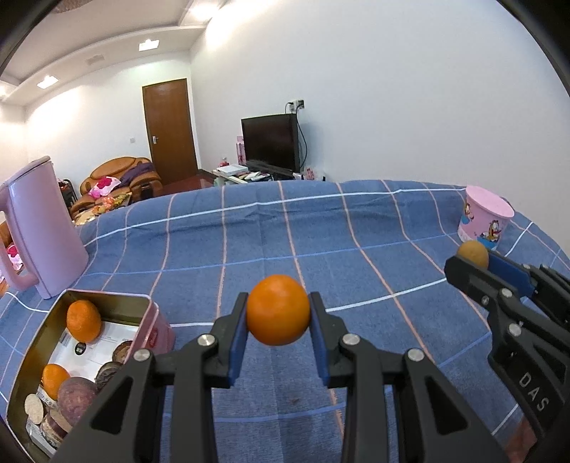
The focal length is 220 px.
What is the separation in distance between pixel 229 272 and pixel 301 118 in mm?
1548

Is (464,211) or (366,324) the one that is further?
(464,211)

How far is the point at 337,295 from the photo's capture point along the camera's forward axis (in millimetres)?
211

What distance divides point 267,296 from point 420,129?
45.04 inches

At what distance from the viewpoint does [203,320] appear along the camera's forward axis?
19.1cm

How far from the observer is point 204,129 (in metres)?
3.19

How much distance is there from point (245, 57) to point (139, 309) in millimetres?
2470

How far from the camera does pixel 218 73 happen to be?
215.5 cm

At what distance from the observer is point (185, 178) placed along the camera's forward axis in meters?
3.92

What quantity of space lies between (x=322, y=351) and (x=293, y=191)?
0.881 feet

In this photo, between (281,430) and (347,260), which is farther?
(347,260)

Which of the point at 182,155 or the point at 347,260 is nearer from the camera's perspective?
the point at 347,260

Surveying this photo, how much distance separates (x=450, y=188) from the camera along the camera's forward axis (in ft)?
1.04

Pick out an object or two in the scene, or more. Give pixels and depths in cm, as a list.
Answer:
- tin [157,321]: 14.8 cm
- orange [278,315]: 9.6 cm

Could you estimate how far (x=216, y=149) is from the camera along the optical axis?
9.972 ft

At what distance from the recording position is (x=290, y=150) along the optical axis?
1.47 m

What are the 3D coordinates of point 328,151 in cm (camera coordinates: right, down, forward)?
(33.9, -62.9, 136.5)

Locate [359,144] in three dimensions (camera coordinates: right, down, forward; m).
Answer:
(0.485, -0.590, 1.143)
